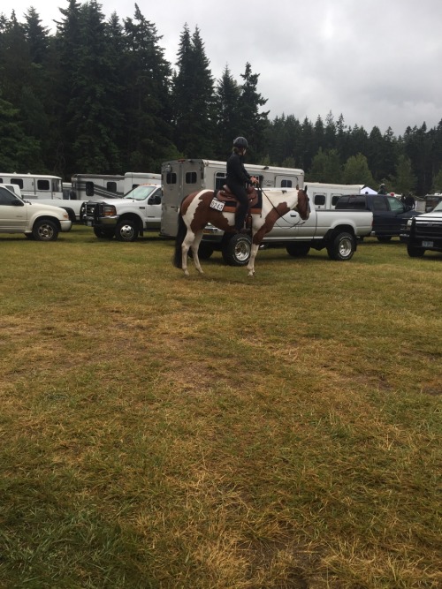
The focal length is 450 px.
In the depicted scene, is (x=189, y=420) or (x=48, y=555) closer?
(x=48, y=555)

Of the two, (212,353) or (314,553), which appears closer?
(314,553)

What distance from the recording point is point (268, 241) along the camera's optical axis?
480 inches

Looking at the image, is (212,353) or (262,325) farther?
(262,325)

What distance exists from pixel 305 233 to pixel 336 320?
23.1 ft

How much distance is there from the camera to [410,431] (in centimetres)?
306

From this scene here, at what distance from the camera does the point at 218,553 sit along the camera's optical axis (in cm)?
199

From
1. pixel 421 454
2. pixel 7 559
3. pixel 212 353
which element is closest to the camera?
pixel 7 559

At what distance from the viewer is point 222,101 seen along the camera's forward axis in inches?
2608

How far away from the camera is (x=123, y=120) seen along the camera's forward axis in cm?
5206

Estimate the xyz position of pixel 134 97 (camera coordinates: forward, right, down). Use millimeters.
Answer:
(53656, -10273, -23496)

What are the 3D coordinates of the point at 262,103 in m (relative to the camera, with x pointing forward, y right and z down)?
(67.88, 6.20, -28.79)

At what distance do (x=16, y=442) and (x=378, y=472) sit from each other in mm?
2206

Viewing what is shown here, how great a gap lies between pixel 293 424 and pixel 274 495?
795mm

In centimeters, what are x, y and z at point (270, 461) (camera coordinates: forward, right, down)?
(271, 30, 100)

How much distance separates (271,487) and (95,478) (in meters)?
0.97

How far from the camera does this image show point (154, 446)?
9.21 feet

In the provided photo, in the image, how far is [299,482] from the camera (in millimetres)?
2480

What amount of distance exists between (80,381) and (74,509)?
1.63 m

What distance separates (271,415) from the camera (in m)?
3.27

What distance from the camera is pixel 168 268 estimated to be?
34.1 ft

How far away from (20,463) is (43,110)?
182ft

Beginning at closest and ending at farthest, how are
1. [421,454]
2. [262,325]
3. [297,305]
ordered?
[421,454] < [262,325] < [297,305]
